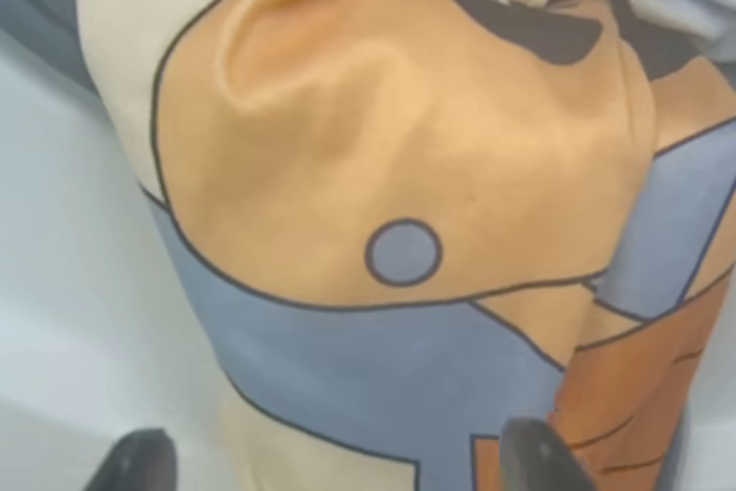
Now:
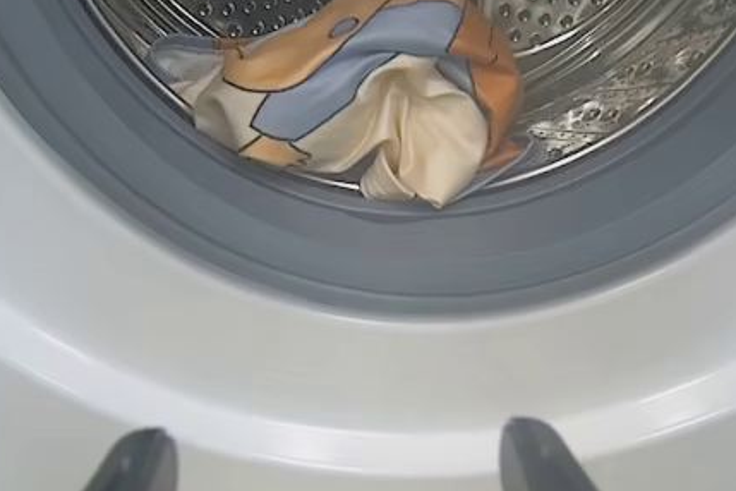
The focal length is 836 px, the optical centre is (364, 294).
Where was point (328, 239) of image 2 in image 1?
hidden
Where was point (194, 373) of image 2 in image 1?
[119, 325]
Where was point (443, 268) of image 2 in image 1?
hidden
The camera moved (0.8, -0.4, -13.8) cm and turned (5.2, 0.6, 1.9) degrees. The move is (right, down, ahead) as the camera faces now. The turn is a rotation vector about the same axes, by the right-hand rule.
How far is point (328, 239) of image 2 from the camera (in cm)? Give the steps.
Same point in image 1: hidden, so can't triangulate
Estimated depth ≈ 33.0 cm
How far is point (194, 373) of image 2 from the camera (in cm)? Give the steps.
Same point in image 1: (119, 325)
Lens distortion: small
Without the rotation = (119, 325) rotated by (-5.2, -0.6, -1.9) degrees = (110, 410)
Shift in x = 110 - 194 = -84 px
Pixels from centre = 110 - 364 = -254 px
Depth = (focal length · move right - pixels from centre · move ahead) / shift = (836 · 0.8 - (-254) · (-13.8)) / (-84) = (668.8 - 3505.2) / (-84) = -2836.4 / (-84) = 33.8 cm
